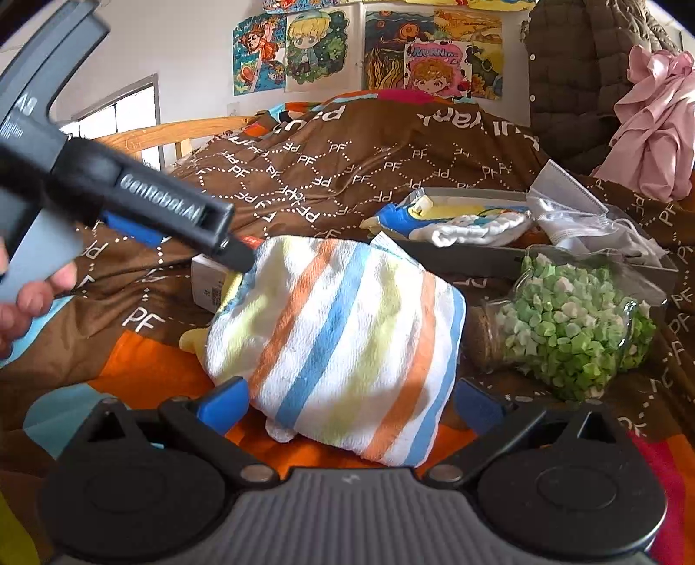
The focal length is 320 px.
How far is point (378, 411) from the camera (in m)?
0.15
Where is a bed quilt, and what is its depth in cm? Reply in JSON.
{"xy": [348, 161], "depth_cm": 61.8}
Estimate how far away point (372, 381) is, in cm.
15.8
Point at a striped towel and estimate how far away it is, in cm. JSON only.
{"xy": [343, 343], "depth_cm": 16.5}
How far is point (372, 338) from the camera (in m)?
0.17
